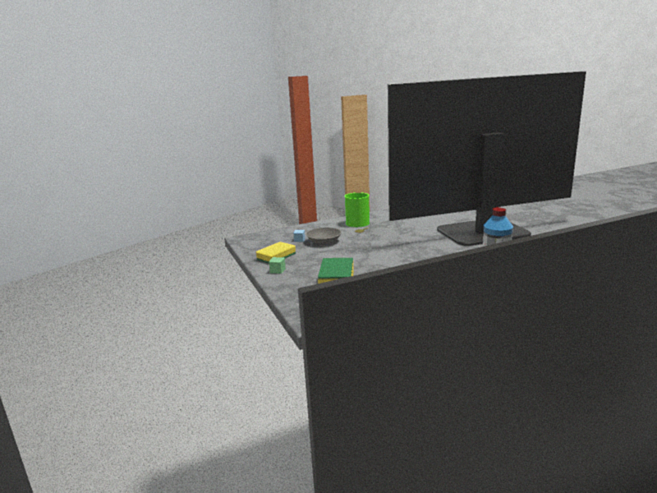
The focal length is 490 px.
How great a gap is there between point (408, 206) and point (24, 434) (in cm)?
190.2

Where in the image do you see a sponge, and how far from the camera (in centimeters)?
[275,251], 126.5 centimeters

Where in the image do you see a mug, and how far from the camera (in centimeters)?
(357, 209), 148.0 centimeters

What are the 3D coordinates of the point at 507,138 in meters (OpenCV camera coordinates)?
(0.483, -0.291, 1.312)

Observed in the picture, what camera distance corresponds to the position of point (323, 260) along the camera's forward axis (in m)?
1.150

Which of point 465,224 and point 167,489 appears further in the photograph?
point 167,489

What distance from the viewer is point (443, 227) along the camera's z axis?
1.427m

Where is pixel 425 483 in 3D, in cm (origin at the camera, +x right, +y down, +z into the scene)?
(21.2, 51.7, 106.3)

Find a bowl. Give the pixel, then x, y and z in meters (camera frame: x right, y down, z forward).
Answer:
[323, 234], at (-0.013, -0.035, 1.423)

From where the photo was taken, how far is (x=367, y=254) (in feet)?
4.202

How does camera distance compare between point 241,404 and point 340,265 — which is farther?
point 241,404

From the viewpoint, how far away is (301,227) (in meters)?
1.531

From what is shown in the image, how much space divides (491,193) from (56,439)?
195.8 centimetres

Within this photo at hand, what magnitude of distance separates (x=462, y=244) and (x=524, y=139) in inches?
13.24

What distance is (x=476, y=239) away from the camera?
1.314 m

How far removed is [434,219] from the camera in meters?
1.531

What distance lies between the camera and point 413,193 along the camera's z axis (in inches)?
50.96

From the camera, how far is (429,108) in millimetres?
1229

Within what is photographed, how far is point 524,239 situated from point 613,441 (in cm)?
74.9

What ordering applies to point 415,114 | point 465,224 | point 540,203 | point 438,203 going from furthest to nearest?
point 540,203 > point 465,224 > point 438,203 > point 415,114
